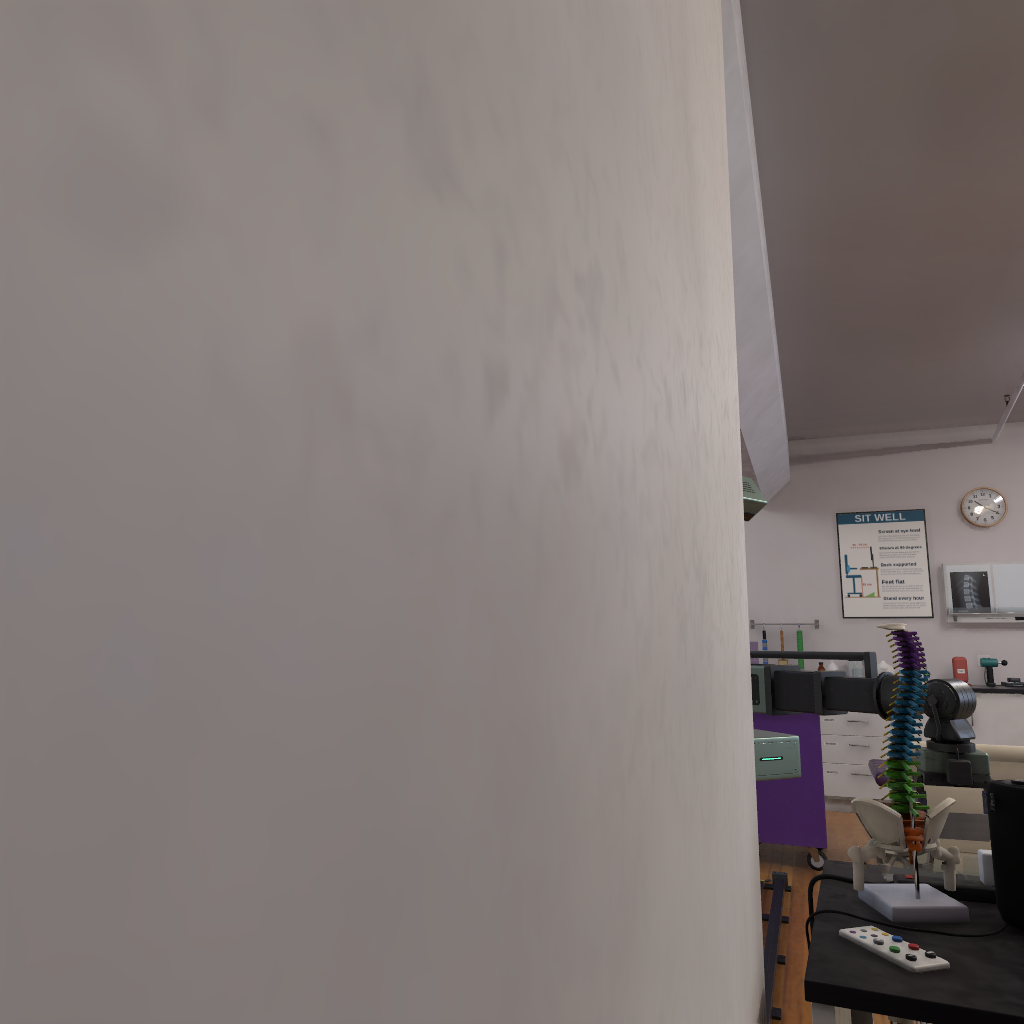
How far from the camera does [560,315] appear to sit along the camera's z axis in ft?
0.962

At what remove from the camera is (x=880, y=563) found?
5934 mm

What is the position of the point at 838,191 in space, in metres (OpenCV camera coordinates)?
(1.204, -1.182, 2.857)

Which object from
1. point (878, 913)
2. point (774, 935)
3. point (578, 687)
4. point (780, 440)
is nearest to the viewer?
point (578, 687)

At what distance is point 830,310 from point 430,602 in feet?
13.632

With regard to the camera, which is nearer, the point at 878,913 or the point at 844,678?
the point at 878,913

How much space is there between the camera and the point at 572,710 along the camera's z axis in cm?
28.0

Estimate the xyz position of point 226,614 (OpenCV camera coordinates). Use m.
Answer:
(-0.043, 0.015, 0.116)

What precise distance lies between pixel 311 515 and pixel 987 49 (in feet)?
9.108

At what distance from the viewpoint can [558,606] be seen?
271mm

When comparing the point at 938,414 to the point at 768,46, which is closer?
the point at 768,46

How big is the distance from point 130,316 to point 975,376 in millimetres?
5591

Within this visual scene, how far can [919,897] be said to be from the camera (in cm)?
107.4

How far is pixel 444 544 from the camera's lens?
188 mm

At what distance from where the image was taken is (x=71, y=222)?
3.73 inches

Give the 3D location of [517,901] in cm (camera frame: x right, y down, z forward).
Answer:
(0.2, 11.1, 22.0)

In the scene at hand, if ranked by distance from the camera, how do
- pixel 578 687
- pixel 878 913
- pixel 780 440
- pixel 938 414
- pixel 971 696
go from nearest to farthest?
1. pixel 578 687
2. pixel 878 913
3. pixel 971 696
4. pixel 780 440
5. pixel 938 414

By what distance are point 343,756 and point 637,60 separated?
0.488 meters

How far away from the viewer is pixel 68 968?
89 mm

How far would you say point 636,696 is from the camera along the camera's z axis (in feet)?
1.256

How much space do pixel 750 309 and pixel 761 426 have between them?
60.31 inches

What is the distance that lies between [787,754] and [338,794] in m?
1.743

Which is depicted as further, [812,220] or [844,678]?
[812,220]
